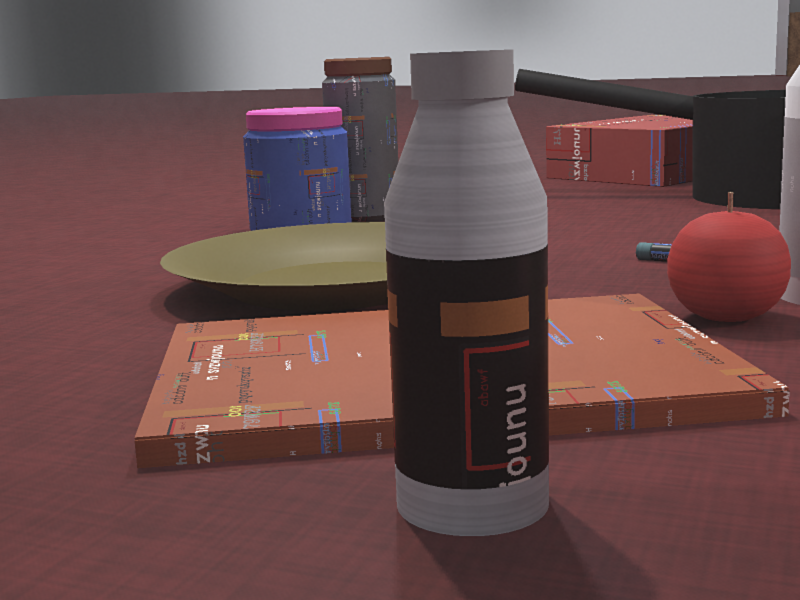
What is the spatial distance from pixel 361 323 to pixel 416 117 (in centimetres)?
22.7

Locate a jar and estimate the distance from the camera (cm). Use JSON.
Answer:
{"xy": [296, 167], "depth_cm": 81.6}

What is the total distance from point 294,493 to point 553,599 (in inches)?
4.18

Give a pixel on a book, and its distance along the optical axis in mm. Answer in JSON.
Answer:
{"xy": [348, 386], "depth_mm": 418}

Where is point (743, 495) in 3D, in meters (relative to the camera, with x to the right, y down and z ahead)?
(0.109, 0.062, 0.329)

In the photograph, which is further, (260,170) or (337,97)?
(337,97)

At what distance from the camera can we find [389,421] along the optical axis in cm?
37.9

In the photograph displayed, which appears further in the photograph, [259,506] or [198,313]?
[198,313]

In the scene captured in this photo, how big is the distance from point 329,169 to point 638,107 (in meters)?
0.329

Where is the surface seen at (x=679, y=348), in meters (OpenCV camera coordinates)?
(0.122, 0.021, 0.453)

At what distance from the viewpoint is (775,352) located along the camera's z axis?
0.481m

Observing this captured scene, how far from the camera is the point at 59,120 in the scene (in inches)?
121.26

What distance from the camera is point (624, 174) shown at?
3.619 feet

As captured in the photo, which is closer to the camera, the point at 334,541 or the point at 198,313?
the point at 334,541

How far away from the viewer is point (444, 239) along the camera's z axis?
0.950 feet

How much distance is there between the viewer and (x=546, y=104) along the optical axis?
9.459 ft

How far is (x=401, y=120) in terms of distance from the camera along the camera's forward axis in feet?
7.886

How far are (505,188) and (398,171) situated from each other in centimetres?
3.3

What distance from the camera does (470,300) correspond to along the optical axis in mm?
292
